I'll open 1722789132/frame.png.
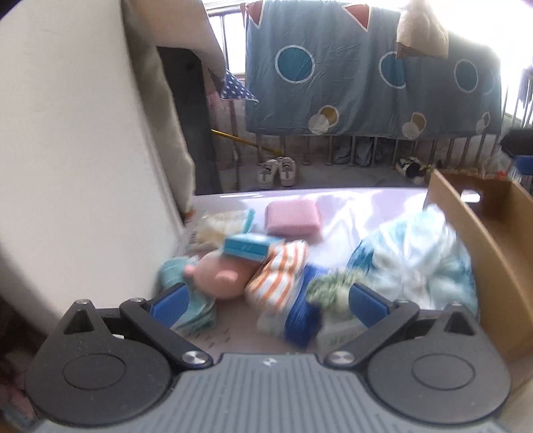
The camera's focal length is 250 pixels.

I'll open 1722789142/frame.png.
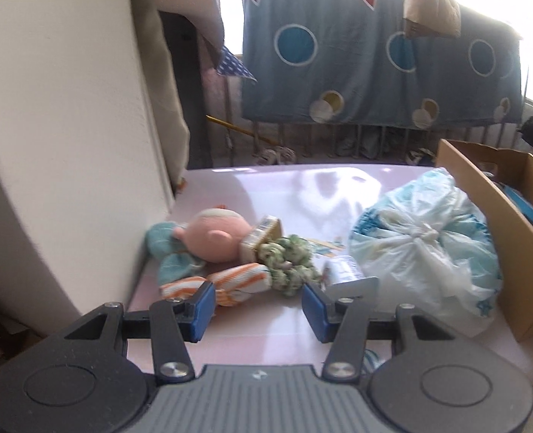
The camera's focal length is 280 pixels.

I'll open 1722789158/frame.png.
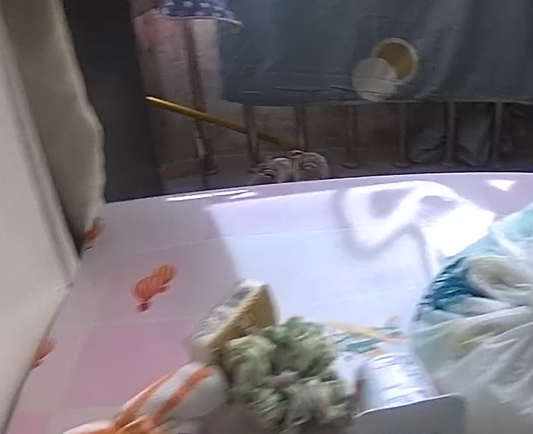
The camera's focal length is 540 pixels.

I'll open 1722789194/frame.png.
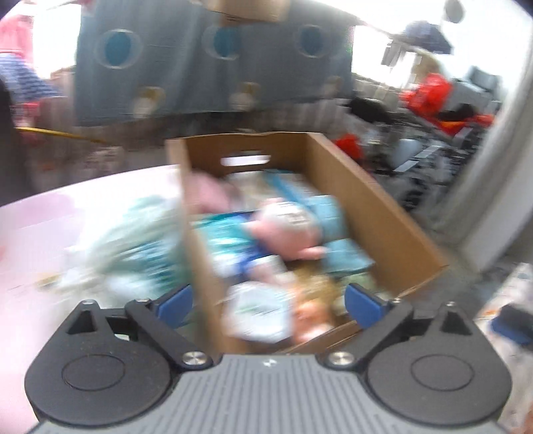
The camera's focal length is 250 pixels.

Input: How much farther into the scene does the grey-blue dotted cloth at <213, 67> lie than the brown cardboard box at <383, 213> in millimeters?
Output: ~788 mm.
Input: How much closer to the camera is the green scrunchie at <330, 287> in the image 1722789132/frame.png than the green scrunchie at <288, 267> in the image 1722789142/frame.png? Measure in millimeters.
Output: 54 mm.
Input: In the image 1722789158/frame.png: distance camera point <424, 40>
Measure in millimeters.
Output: ~1378 mm.
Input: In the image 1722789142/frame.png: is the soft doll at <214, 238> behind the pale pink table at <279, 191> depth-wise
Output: No.
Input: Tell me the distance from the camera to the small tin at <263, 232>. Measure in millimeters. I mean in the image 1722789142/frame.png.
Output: ~381 mm.
